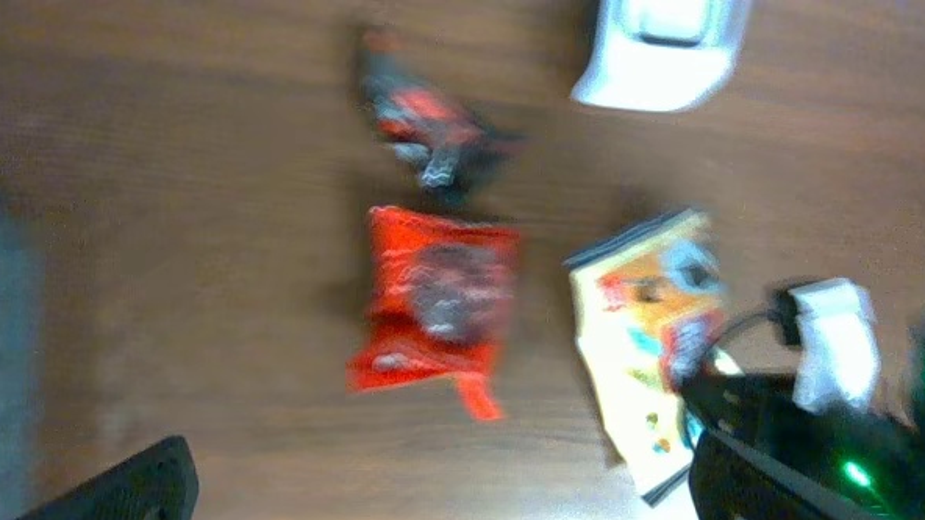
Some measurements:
For the red plastic packet at pixel <439, 309> to have a larger x coordinate than the yellow plastic packet at pixel <644, 275>, which way must the x-axis increase across the image: left or right?
Answer: left
Is it wrong to say the yellow plastic packet at pixel <644, 275> isn't to the left of the red plastic packet at pixel <439, 309>?
Answer: no
